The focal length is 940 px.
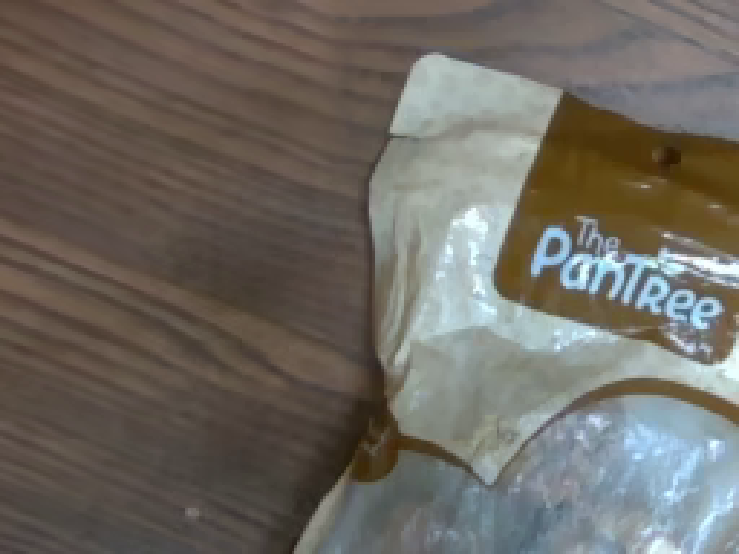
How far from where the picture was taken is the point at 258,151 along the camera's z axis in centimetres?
28.0

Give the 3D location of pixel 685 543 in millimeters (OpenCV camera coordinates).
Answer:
(85, 72, 241)

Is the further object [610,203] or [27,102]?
[27,102]

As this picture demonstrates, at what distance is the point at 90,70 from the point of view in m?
0.284

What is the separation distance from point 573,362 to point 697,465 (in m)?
0.044

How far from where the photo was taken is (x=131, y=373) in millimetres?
284

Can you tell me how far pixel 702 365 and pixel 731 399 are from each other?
0.52 inches

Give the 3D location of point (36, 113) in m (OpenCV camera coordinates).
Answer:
(-0.092, -0.046, 0.285)

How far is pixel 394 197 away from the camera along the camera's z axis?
0.267 metres

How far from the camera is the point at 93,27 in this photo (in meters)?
0.283

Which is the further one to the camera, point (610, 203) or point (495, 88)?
point (495, 88)

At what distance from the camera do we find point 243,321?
281 millimetres

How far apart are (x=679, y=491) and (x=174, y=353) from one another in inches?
5.85

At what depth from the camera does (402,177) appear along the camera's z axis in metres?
0.266

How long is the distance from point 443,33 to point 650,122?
0.066 m

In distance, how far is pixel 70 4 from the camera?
0.931 feet

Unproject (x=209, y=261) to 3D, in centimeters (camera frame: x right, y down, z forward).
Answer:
(-4.5, -0.4, 28.2)

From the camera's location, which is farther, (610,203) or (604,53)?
(604,53)

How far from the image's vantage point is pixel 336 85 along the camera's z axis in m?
0.278

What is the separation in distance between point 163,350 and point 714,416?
0.517 ft

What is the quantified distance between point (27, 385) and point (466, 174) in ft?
0.461
